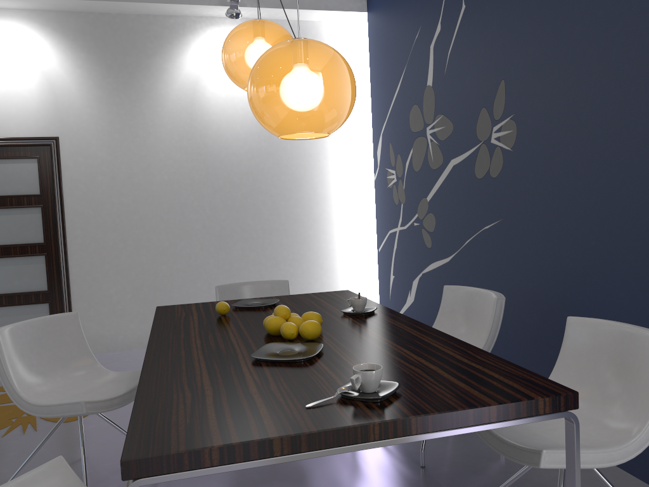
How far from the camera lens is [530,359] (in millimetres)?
3282

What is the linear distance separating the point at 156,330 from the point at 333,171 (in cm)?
366

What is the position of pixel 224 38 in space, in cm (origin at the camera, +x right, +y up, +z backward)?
(-99, 201, -553)

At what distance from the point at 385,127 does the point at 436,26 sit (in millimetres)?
1257

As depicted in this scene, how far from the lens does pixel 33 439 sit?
3334mm

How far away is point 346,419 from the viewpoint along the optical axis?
1.34 metres

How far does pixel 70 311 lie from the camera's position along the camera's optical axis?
529cm

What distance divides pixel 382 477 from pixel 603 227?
1.58 m

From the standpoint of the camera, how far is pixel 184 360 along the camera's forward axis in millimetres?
1957

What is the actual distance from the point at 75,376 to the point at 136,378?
34cm

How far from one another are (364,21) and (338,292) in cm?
364

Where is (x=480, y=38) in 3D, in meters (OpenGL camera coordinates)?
(1.00, 1.31, -3.59)

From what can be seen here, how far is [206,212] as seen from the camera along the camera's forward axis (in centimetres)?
557

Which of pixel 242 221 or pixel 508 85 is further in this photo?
pixel 242 221

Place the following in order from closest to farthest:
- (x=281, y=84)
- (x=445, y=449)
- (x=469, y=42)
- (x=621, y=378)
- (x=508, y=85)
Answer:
(x=281, y=84) < (x=621, y=378) < (x=445, y=449) < (x=508, y=85) < (x=469, y=42)

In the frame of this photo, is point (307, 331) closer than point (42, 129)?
Yes

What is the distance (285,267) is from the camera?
580 centimetres

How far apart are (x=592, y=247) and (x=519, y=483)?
1162mm

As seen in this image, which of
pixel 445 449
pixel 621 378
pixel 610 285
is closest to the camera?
pixel 621 378

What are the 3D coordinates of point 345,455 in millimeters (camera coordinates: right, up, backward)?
(110, -1102, -2922)

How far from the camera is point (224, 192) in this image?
18.4ft

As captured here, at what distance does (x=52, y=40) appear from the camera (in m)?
5.15

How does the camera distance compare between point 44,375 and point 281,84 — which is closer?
point 281,84
